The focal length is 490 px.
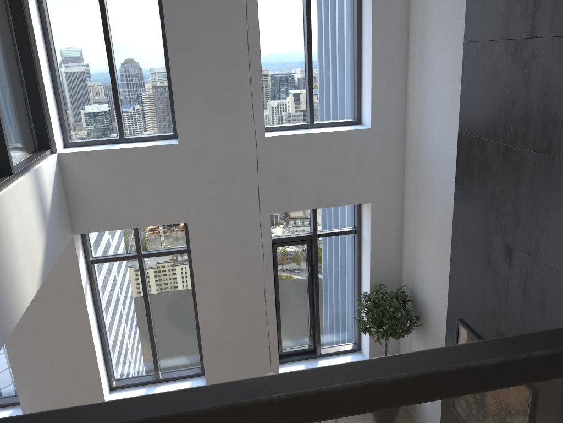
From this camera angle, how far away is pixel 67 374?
611cm

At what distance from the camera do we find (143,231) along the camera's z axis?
6.23 metres

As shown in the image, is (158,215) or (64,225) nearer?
(64,225)

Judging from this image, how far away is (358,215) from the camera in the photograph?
6599 mm

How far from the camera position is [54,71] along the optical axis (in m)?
5.39

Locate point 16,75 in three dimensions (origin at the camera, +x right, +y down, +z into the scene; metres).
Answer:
(-2.60, -1.33, 4.80)

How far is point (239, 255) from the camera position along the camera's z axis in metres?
6.08

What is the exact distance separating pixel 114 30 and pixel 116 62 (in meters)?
0.35

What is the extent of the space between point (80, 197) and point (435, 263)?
411 centimetres

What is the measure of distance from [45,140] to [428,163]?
4.19 meters

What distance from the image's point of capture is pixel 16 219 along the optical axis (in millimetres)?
3944

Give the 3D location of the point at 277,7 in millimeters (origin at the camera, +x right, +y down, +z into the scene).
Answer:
(-42, -2402, 5748)

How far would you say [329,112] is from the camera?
6.23m

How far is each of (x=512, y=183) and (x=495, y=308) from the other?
3.49 ft

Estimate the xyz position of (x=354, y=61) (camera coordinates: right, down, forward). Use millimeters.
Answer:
(910, -1865, 6090)

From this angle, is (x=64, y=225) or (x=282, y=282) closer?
(x=64, y=225)

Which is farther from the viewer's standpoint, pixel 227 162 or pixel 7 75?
pixel 227 162

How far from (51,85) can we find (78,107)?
37cm

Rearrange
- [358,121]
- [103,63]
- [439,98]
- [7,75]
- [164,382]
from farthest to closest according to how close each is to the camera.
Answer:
1. [164,382]
2. [358,121]
3. [103,63]
4. [439,98]
5. [7,75]

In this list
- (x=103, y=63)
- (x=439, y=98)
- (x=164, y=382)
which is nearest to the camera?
(x=439, y=98)

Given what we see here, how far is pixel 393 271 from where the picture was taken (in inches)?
258

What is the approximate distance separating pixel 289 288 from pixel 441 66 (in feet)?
11.5

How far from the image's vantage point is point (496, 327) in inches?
156
